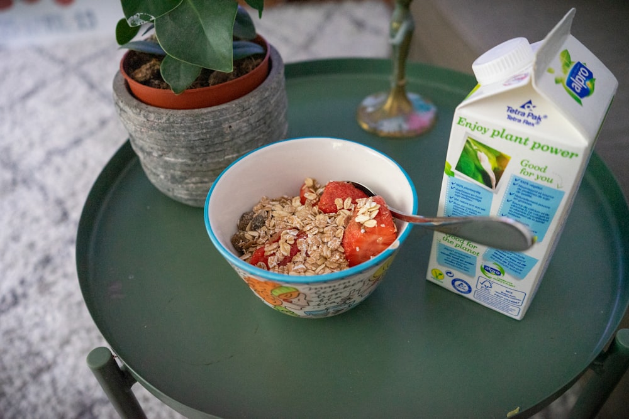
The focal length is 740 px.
- Say which is more distant from the camera: pixel (x=478, y=291) or the alpro carton seen at (x=520, y=160). Return JSON.
- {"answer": "pixel (x=478, y=291)"}
- What's the depth to the white plastic cap seen at (x=502, y=61)? (Unit: m) Return JSON.
- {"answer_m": 0.437}
- Is the gap between the camera and the bowl seen at (x=289, y=180) smaller than 0.3 metres? Return JSON.
- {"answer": false}
- Please tell me the depth of the spoon seen at (x=470, y=227) as seen from the camera. (Unit: m) Return JSON.
- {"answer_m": 0.470}
- Less than 0.4 metres from the camera: is that where the grey ceramic planter seen at (x=201, y=134) is? Return JSON.
- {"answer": false}
